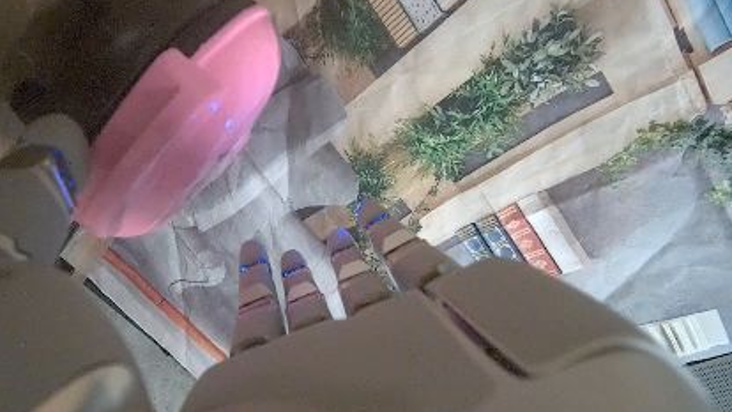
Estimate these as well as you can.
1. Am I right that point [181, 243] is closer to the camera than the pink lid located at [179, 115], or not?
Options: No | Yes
No
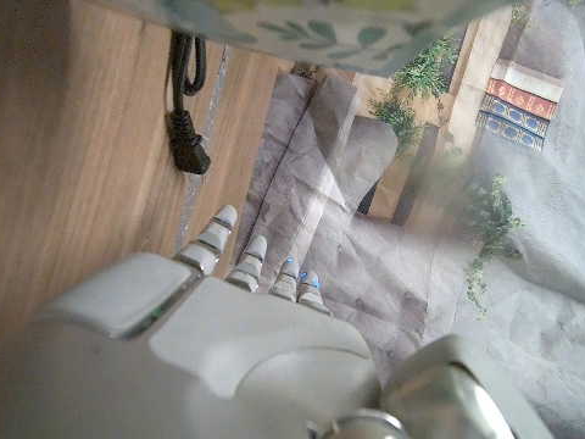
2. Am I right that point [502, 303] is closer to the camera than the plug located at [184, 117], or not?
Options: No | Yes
No
